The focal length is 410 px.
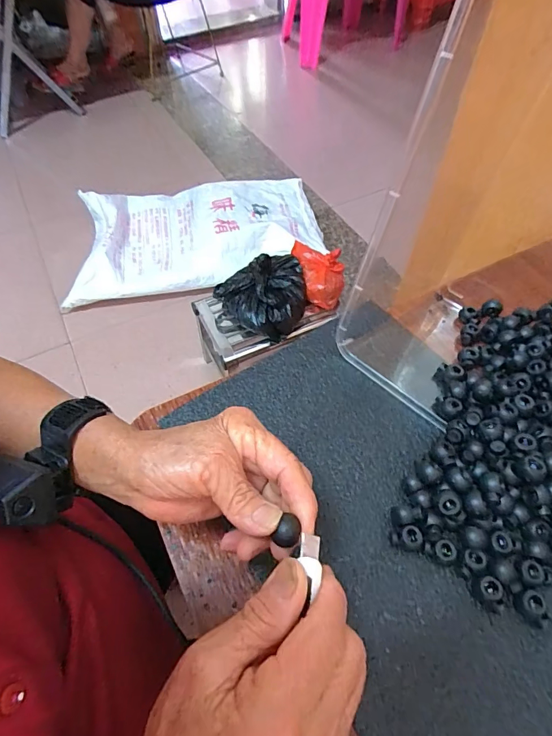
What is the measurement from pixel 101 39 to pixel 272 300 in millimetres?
1944

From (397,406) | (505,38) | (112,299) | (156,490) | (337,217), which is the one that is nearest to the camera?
(156,490)

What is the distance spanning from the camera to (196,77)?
198.3cm

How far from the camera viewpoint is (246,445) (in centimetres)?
23.9

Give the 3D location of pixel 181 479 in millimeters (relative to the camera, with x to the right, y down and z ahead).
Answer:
(-53, 63, 226)

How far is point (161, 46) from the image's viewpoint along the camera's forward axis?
2181 mm

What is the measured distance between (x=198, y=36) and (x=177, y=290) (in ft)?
6.45

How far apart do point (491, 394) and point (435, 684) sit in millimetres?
207

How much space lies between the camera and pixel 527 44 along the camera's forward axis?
0.49 m

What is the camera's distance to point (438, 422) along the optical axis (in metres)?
0.35

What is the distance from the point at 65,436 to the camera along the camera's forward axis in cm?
26.3

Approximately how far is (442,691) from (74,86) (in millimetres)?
2333

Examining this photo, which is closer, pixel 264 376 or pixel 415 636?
pixel 415 636

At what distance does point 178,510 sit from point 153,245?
45.52 inches

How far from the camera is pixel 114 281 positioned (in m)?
1.13

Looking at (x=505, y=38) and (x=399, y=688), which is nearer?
(x=399, y=688)

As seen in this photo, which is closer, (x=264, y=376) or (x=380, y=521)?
(x=380, y=521)

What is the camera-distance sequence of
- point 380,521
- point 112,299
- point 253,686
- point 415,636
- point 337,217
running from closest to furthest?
point 253,686 < point 415,636 < point 380,521 < point 112,299 < point 337,217

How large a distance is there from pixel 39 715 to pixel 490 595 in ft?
0.89

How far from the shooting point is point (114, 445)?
248mm

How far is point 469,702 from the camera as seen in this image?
0.24 meters

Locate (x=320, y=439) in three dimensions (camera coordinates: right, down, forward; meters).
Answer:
(0.036, 0.060, 0.342)

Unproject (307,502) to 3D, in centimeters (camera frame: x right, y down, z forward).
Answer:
(1.7, 7.5, 22.7)
